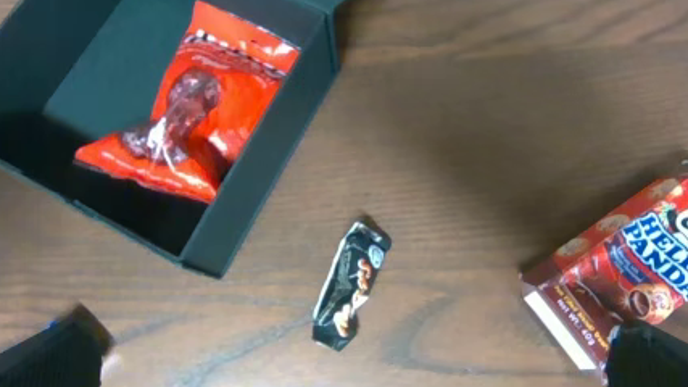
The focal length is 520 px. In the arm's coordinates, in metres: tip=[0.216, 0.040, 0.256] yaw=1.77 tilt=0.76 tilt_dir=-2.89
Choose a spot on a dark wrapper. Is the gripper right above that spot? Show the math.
Dark wrapper: pixel (364, 245)
Spot straight below the gripper: (371, 355)
Offset right in the image ≈ -0.004 m
Offset up in the image ≈ 0.068 m
Image right, in the arm's axes = (cos(yaw), sin(yaw)) = (cos(1.77), sin(1.77)) = (-0.198, 0.980)
Image up, in the arm's axes = (-sin(yaw), cos(yaw)) = (-0.980, -0.198)
Move = offset right × image right + offset up × image up = -0.004 × (-0.198, 0.980) + 0.068 × (-0.980, -0.198) = (-0.066, -0.017) m
Target = tip + move = (0.216, 0.040) + (-0.066, -0.017) = (0.150, 0.023) m
Length of the move = √((-0.066)² + (-0.017)²) = 0.068 m
Lined up (within 0.02 m)? 0.068 ≥ 0.02, so no
